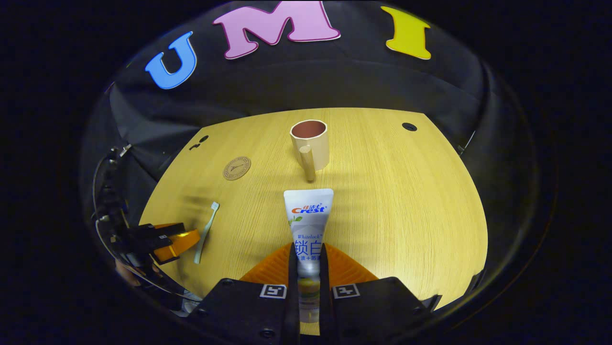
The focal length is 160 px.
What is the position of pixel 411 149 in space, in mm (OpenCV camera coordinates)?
(288, -87, 349)

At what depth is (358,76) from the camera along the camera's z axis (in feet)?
1.264

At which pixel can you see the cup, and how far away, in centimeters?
(310, 143), 29.4 centimeters

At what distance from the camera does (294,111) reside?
1.869ft

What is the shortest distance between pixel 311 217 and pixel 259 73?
0.528 metres

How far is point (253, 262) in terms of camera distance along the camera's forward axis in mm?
236

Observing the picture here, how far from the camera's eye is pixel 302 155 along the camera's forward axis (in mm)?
272

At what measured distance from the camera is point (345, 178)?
32.5 centimetres

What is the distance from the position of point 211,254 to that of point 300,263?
0.884 feet

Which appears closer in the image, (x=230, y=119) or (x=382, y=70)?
(x=382, y=70)

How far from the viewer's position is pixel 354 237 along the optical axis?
242mm

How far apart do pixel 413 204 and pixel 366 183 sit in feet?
0.381

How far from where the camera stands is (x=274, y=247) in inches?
9.97

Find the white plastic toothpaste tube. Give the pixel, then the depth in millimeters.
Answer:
(308, 225), 131 millimeters

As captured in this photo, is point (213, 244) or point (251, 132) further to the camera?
point (251, 132)

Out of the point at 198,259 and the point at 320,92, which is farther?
the point at 320,92

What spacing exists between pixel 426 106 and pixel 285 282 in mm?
723

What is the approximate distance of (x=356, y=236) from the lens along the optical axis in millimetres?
243

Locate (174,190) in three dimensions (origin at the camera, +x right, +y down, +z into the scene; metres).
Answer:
(-0.482, 0.057, 0.408)
